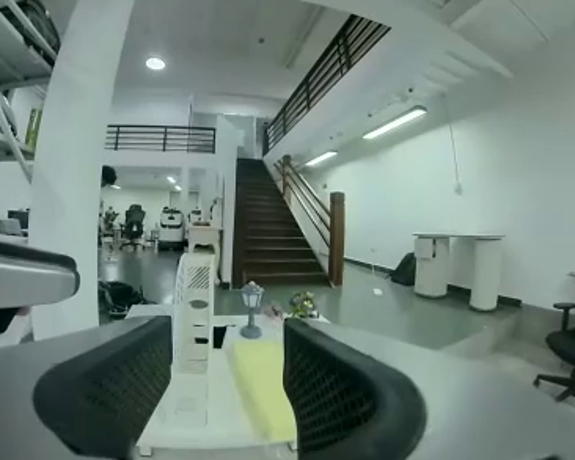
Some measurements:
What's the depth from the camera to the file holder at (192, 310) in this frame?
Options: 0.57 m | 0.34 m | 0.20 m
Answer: 0.57 m
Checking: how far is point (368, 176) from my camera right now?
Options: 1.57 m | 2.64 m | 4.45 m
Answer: 4.45 m
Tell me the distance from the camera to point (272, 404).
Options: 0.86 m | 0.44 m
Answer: 0.44 m
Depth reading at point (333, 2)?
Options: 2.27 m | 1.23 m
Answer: 1.23 m
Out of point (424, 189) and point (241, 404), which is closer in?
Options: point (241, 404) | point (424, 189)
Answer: point (241, 404)
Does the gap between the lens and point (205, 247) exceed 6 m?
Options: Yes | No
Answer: No
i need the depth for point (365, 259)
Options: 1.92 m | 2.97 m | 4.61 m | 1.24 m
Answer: 4.61 m
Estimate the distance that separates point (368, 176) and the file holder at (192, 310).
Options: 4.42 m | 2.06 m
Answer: 4.42 m
